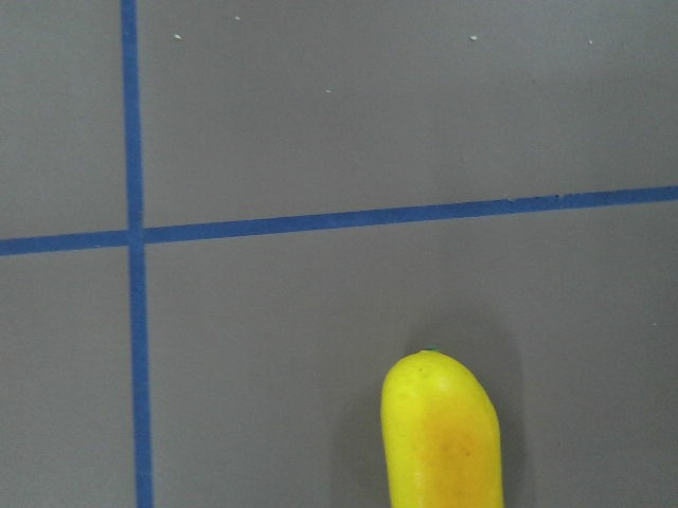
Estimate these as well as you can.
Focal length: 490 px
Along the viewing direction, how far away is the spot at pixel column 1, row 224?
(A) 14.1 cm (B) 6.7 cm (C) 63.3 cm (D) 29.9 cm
(D) 29.9 cm
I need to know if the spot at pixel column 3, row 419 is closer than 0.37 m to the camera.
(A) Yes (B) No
(A) Yes
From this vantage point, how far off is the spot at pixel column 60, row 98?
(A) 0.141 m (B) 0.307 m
(B) 0.307 m
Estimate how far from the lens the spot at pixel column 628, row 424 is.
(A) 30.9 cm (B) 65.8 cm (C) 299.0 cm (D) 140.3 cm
(A) 30.9 cm
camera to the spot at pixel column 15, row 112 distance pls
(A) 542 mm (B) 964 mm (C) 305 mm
(C) 305 mm
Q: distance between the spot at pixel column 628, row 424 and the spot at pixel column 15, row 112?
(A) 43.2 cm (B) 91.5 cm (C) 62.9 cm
(A) 43.2 cm
